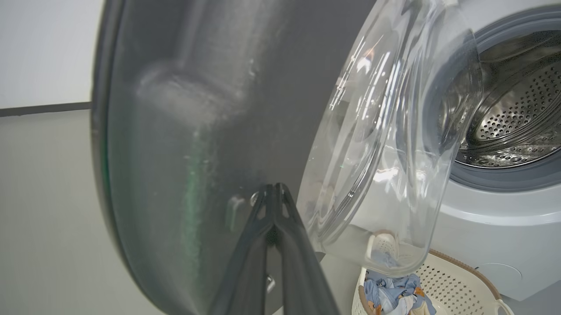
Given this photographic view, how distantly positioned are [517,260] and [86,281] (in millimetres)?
990

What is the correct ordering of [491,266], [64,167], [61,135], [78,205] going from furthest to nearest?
[61,135] > [64,167] > [78,205] > [491,266]

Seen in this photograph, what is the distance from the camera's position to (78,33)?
94.7 centimetres

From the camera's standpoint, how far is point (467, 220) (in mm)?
464

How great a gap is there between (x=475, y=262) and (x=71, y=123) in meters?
1.527

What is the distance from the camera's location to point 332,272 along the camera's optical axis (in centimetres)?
55.9

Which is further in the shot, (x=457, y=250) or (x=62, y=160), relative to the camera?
(x=62, y=160)

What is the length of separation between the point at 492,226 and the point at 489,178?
0.112 metres

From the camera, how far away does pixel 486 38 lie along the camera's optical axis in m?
0.317

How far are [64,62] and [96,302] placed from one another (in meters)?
1.098

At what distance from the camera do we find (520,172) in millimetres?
401

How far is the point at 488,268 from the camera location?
500 mm

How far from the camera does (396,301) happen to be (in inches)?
16.19

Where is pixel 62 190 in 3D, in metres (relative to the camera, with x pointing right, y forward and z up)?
(-0.712, 0.692, -0.131)

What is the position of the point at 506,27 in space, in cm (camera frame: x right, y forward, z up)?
(33.7, 30.1, 18.4)

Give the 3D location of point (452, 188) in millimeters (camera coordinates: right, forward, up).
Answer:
(375, 463, -82)

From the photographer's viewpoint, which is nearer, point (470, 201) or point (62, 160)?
point (470, 201)

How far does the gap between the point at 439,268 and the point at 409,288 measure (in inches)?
4.57

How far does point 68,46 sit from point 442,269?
161.2 centimetres

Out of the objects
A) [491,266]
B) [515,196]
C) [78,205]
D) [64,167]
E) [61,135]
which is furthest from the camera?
[61,135]

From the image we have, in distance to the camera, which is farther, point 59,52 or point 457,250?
point 59,52

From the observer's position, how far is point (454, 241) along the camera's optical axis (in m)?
0.500

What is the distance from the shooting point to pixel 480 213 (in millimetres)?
462
